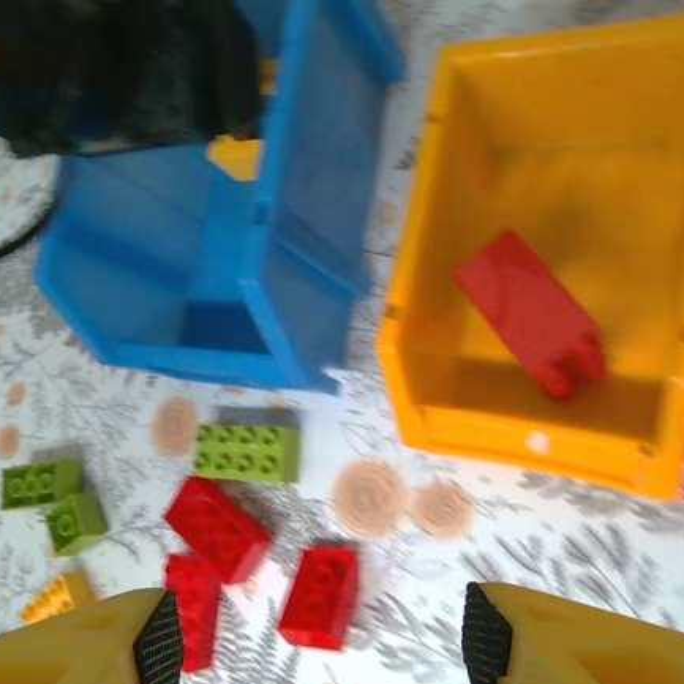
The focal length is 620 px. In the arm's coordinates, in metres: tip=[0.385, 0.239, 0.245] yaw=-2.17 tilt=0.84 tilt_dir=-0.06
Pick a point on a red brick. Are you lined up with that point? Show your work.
Red brick: at (531, 313)
Spot straight below the gripper: (561, 560)
Error right in the picture ≈ 0.010 m (measured in the arm's xy plane; from this camera angle, the point appears left of the landing spot)
Error up in the picture ≈ 0.097 m
Picture right, in the arm's axes = (cos(yaw), sin(yaw)) = (cos(-2.17), sin(-2.17)) = (-0.564, -0.826)
Picture up, in the arm's axes = (-sin(yaw), cos(yaw)) = (0.826, -0.564)
Move = error right * picture right + error up * picture up = 0.010 * (-0.564, -0.826) + 0.097 * (0.826, -0.564) = (0.074, -0.063) m
New position = tip + move = (0.385, 0.239) + (0.074, -0.063) = (0.459, 0.176) m
Distance to move = sqrt(0.074^2 + (-0.063)^2) = 0.097 m
Lined up (within 0.02 m)? 0.097 >= 0.02, so no
